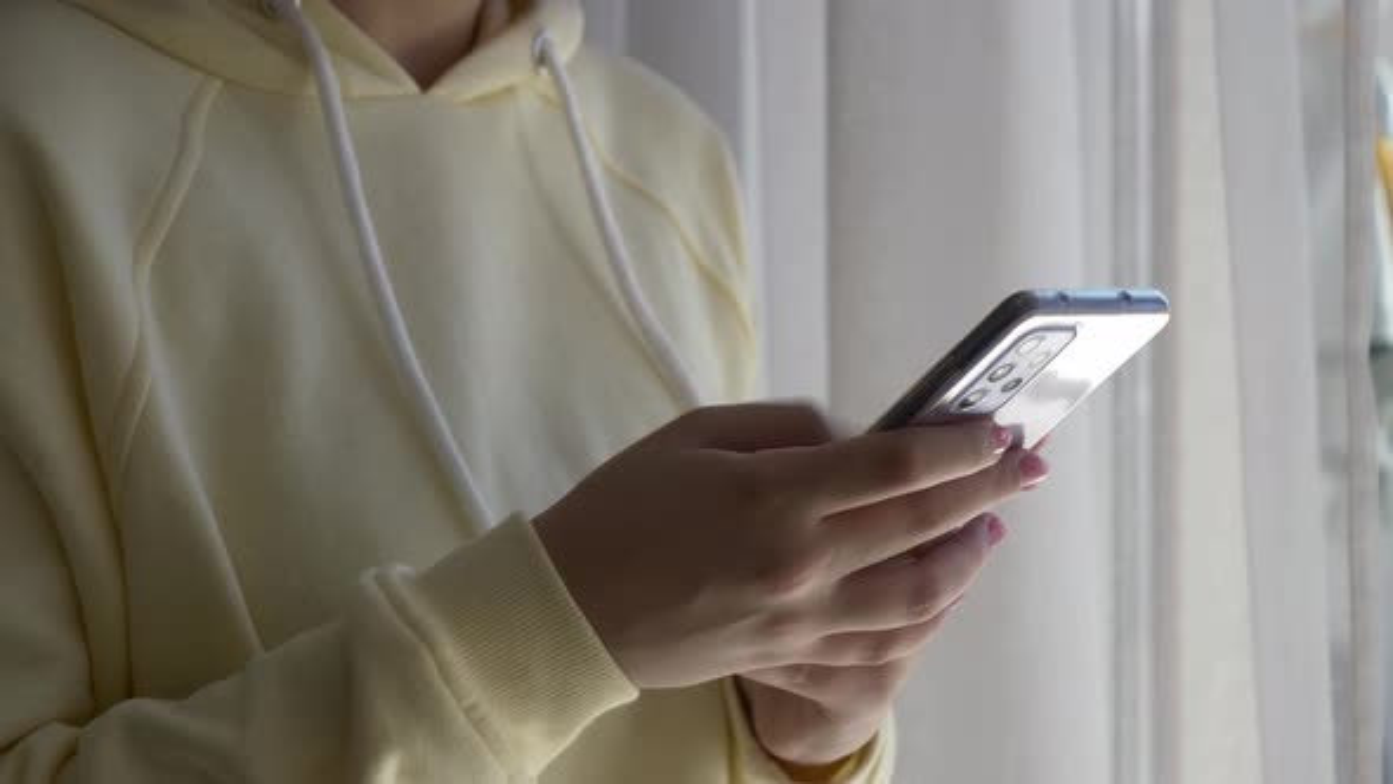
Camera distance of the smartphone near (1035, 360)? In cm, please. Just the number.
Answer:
85.6
